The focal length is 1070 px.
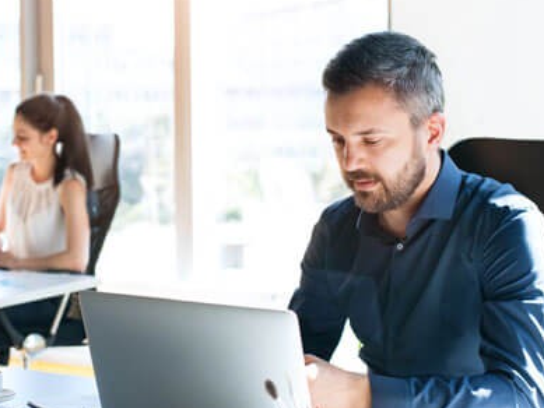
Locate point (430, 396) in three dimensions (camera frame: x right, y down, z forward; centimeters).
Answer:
(22, 27, 150)

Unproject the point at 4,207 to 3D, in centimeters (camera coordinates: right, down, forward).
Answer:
(-104, 1, 412)

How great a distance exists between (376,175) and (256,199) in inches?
124

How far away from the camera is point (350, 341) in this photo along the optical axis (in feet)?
14.8

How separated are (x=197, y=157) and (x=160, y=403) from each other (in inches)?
144

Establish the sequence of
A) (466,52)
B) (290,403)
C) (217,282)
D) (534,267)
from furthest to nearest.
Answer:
(217,282) → (466,52) → (534,267) → (290,403)

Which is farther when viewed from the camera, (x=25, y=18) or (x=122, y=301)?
(x=25, y=18)

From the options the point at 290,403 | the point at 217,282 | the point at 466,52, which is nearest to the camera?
the point at 290,403

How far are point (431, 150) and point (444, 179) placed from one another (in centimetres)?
6

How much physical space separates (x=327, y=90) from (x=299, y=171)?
9.96 ft

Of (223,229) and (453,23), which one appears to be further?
(223,229)

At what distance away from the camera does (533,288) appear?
1.68 metres

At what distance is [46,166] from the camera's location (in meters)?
3.85

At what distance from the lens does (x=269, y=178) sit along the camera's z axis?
16.1ft

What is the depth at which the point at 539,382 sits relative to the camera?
1.61 meters

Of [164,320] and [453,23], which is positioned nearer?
[164,320]

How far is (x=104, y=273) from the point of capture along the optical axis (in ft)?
17.7

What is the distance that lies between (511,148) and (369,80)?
542mm

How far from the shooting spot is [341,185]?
470cm

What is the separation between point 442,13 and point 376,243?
241 cm

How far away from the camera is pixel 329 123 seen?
1.82 meters

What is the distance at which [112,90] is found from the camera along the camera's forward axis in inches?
208

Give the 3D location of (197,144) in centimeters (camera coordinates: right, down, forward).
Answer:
(-35, -28, 501)
